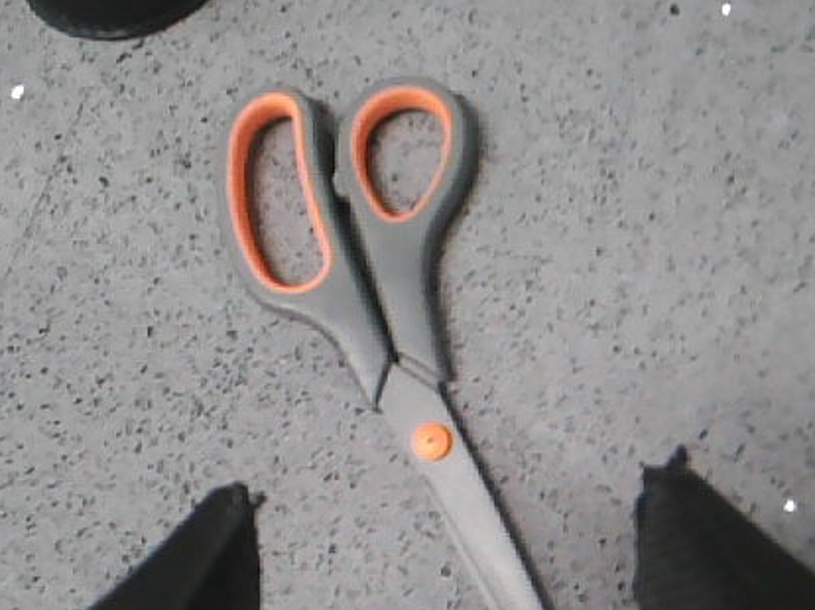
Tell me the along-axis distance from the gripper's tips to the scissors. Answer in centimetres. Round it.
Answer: 15 cm
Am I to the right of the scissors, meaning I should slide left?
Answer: yes
